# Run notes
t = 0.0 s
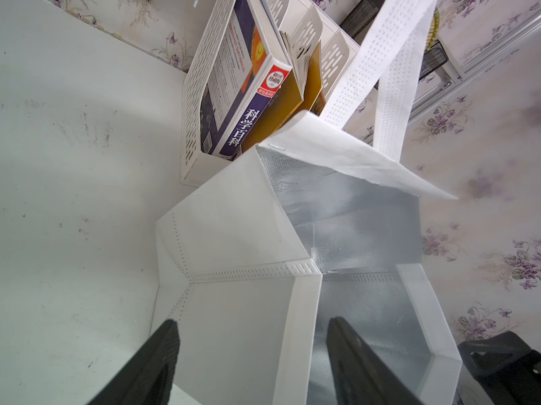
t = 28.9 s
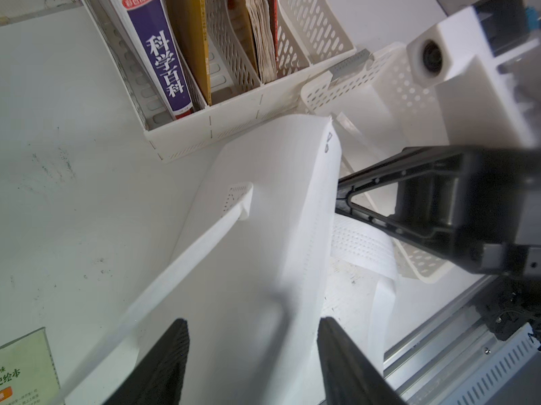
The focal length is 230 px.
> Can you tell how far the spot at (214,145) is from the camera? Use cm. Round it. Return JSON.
{"estimate_cm": 36}
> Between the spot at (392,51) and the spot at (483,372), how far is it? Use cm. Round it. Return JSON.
{"estimate_cm": 50}
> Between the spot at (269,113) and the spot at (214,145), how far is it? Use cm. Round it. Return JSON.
{"estimate_cm": 10}
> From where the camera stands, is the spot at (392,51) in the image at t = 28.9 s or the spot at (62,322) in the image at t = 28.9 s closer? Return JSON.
{"estimate": "spot at (62,322) in the image at t = 28.9 s"}
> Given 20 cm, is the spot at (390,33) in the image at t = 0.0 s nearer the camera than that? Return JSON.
{"estimate": true}
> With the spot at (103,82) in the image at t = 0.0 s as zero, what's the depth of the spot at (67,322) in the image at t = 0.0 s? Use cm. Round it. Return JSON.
{"estimate_cm": -15}
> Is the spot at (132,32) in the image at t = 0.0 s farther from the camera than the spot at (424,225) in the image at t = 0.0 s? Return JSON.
{"estimate": false}
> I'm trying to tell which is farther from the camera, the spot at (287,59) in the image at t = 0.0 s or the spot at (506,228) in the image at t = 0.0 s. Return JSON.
{"estimate": "spot at (506,228) in the image at t = 0.0 s"}
